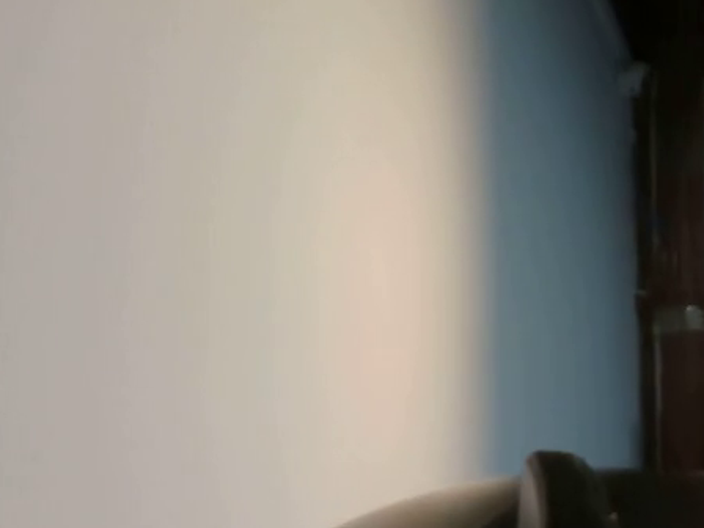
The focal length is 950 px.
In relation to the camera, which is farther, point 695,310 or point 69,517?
point 695,310

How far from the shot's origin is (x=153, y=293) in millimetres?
748

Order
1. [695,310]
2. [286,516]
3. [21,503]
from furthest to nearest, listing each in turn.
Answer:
[695,310]
[286,516]
[21,503]

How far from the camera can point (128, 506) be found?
0.700m

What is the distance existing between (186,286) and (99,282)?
0.103 m

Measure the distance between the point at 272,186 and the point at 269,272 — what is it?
0.282ft

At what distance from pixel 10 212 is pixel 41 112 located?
0.079 m

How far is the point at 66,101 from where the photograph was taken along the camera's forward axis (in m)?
0.680

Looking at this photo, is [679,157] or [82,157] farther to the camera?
[679,157]

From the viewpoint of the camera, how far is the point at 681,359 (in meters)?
2.667

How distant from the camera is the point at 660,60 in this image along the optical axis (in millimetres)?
2797

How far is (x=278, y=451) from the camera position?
0.884 metres

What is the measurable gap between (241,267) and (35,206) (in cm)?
24.9

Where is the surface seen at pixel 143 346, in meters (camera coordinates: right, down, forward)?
(-0.161, 0.064, 0.733)

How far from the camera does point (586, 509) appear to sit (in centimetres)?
9.5

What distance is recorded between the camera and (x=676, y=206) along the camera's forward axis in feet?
8.968

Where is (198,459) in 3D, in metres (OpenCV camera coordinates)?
(-0.126, 0.161, 0.779)

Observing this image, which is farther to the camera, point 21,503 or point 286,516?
point 286,516

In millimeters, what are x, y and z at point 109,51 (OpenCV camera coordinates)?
(-184, -161, 726)

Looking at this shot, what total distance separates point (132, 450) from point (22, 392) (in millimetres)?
118

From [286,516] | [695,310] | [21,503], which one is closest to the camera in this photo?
[21,503]

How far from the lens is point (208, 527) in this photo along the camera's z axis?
30.76 inches

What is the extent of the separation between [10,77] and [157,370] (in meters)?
0.245
